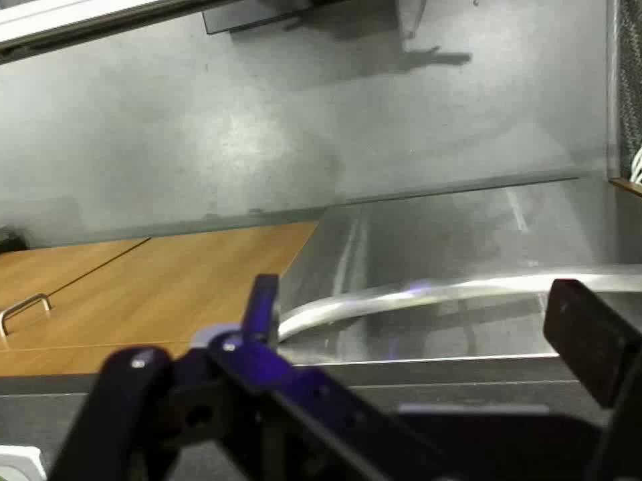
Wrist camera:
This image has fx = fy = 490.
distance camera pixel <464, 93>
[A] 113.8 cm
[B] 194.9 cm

A

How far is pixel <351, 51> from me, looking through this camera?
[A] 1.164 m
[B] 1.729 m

A

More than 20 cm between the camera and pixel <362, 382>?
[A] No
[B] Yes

B

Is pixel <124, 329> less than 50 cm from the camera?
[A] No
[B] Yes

A

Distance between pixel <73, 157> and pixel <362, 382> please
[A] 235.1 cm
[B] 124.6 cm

B

